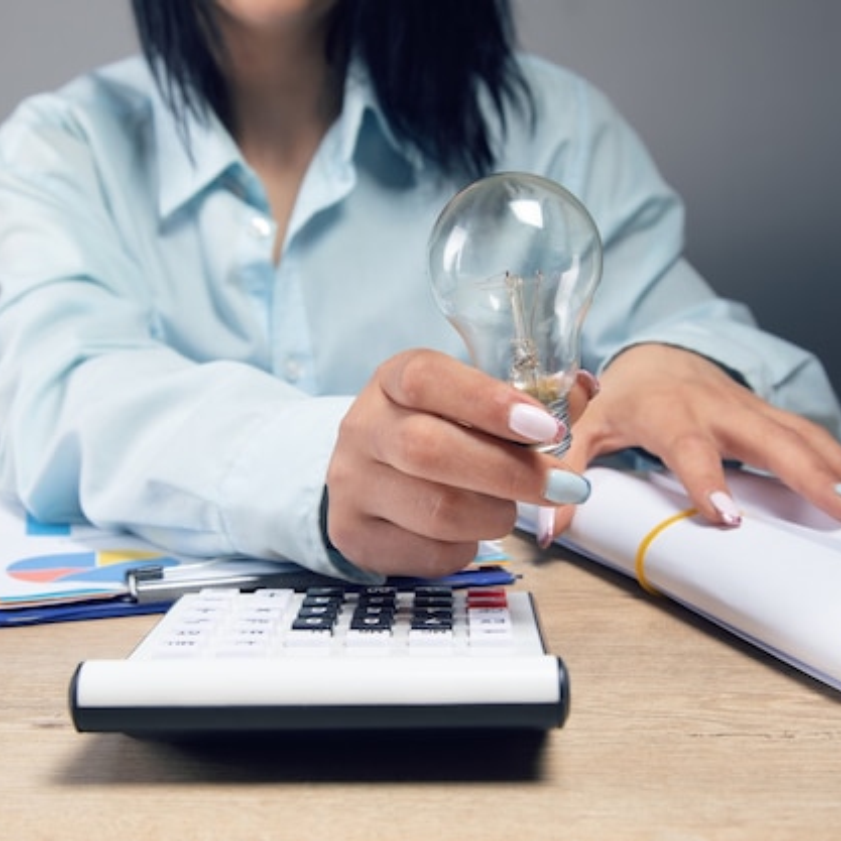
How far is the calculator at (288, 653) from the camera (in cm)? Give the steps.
Edge pixels: (70, 678), (568, 669)
True span across the view ≈ 15.4 cm
Span in the image = √((568 - 70)² + (678 - 669)²) = 498 px
Focal length ≈ 1240 px
Distance = focal length · true span / span in the image = 1240 · 15.4 / 498 = 38.3 cm
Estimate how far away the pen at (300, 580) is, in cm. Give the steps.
Edge pixels: (126, 587), (508, 570)
True span across the view ≈ 17.9 cm
Span in the image = √((508 - 126)² + (587 - 570)²) = 382 px
Distance = focal length · true span / span in the image = 1240 · 17.9 / 382 = 58.1 cm
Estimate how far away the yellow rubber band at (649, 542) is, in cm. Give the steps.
Edge pixels: (690, 508), (650, 593)
True span across the view ≈ 4.4 cm
Span in the image = √((690 - 650)² + (593 - 508)²) = 94 px
Distance = focal length · true span / span in the image = 1240 · 4.4 / 94 = 58.0 cm
